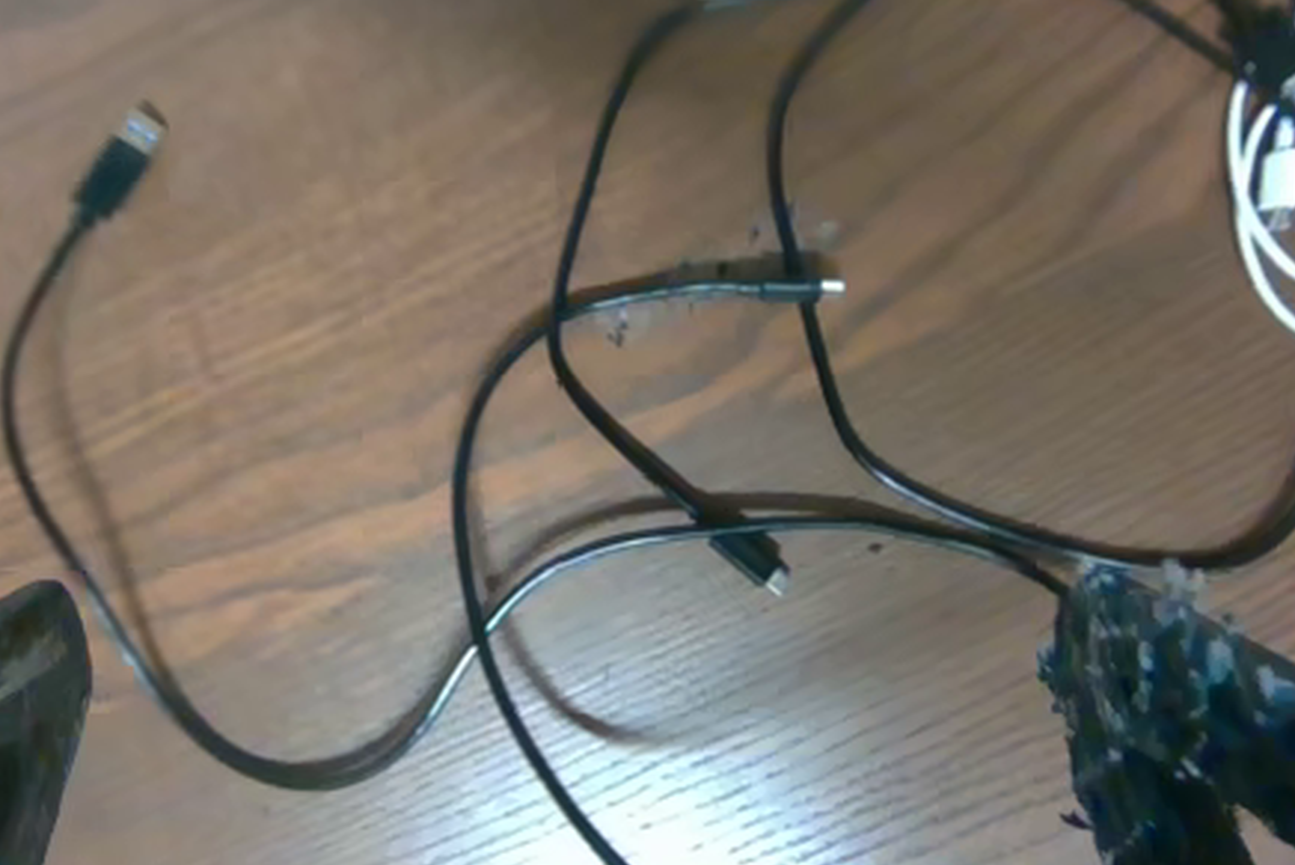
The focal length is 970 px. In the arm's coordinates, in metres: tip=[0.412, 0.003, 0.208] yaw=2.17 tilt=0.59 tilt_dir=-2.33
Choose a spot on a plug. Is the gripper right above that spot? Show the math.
Plug: pixel (132, 132)
Going straight down, the gripper lands at: (648, 551)
Gap right in the image ≈ -0.181 m
Gap up in the image ≈ 0.143 m
Image right, in the arm's axes = (cos(yaw), sin(yaw)) = (cos(2.17), sin(2.17)) = (-0.564, 0.826)
Image up, in the arm's axes = (-sin(yaw), cos(yaw)) = (-0.826, -0.564)
Move = gap right × image right + gap up × image up = -0.181 × (-0.564, 0.826) + 0.143 × (-0.826, -0.564) = (-0.016, -0.230) m
New position = tip + move = (0.412, 0.003) + (-0.016, -0.230) = (0.396, -0.227) m
Length of the move = √((-0.016)² + (-0.230)²) = 0.231 m
Lined up (within 0.02 m)? 0.231 ≥ 0.02, so no
